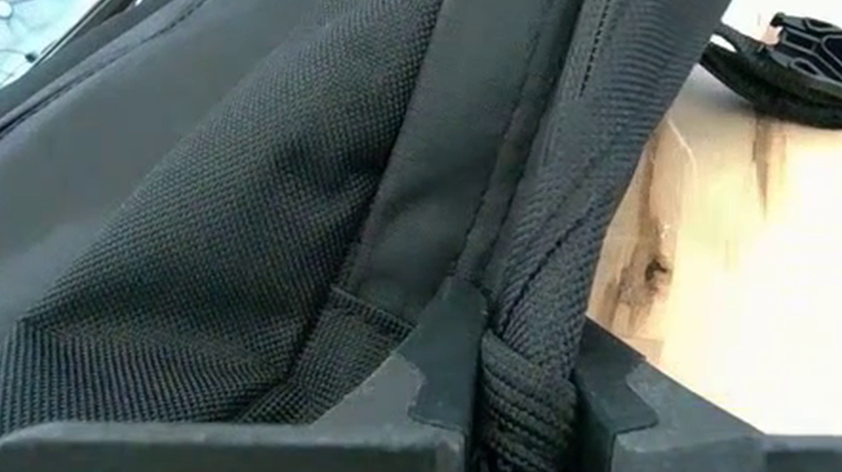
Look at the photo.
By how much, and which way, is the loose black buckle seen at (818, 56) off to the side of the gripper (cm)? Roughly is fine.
10 right
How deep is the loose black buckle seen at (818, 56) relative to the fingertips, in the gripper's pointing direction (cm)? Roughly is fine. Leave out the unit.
9
